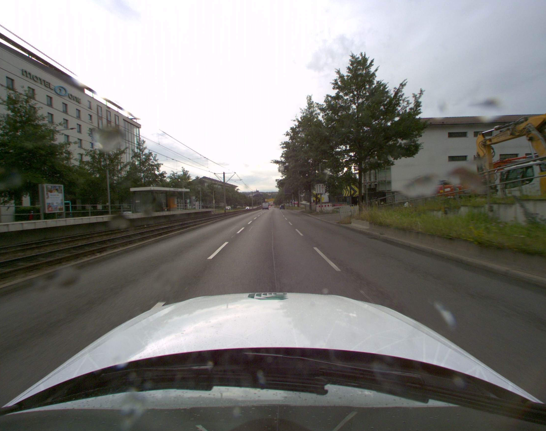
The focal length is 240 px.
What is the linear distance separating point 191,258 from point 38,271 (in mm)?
3501

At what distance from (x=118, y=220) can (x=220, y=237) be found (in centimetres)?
1352

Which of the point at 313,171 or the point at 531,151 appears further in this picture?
the point at 313,171

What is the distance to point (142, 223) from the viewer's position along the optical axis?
76.0 ft

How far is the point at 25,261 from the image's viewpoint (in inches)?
301

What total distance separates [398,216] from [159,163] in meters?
47.5

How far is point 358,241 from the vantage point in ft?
30.7

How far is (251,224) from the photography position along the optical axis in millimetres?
17660

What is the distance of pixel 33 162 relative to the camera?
23516mm

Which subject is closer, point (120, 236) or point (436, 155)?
point (120, 236)

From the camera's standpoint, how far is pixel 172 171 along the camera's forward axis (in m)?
59.1

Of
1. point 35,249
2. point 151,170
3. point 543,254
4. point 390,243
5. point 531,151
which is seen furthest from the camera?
point 151,170

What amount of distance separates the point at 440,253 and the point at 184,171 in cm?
6318

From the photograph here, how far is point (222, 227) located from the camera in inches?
610

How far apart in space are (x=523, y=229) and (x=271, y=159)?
38920 mm

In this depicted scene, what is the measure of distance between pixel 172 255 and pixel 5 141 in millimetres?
28989

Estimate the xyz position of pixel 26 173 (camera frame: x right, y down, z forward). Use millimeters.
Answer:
(-24468, -4110, 22672)

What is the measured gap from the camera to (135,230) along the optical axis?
16.7 meters

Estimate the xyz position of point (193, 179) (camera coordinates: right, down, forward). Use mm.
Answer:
(-26433, -11954, 78035)

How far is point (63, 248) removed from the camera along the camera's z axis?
9.09 meters

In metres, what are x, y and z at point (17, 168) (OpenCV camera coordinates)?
(-25.03, -4.53, 22.31)

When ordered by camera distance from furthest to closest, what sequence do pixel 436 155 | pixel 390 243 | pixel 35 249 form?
pixel 436 155
pixel 35 249
pixel 390 243

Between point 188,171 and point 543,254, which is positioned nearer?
point 543,254
